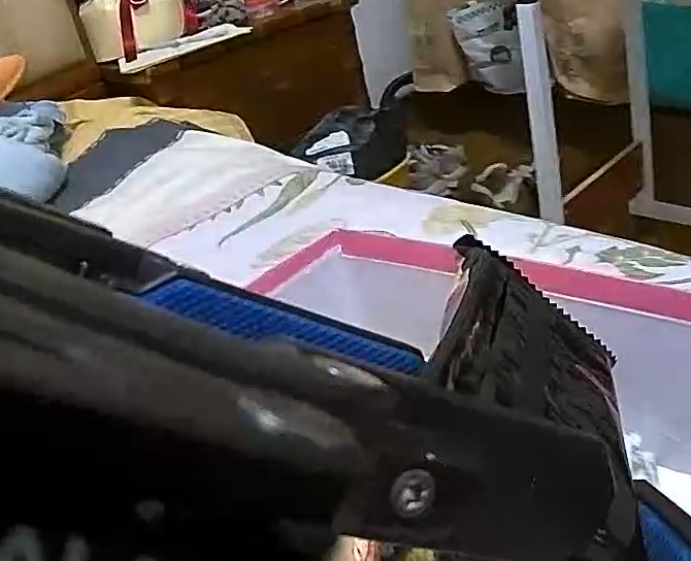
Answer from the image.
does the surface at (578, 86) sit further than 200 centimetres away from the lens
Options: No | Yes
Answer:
No
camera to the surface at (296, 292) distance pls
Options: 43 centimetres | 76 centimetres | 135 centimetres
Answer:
43 centimetres
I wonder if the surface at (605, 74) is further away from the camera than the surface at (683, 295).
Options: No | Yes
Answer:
Yes
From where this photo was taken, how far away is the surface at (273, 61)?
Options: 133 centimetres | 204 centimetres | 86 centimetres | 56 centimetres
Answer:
133 centimetres
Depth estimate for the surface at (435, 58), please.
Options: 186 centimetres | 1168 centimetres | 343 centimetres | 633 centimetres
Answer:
186 centimetres
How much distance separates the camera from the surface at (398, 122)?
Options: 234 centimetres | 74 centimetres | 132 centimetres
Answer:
132 centimetres
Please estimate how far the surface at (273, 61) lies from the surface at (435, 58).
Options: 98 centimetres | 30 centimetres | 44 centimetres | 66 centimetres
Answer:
66 centimetres
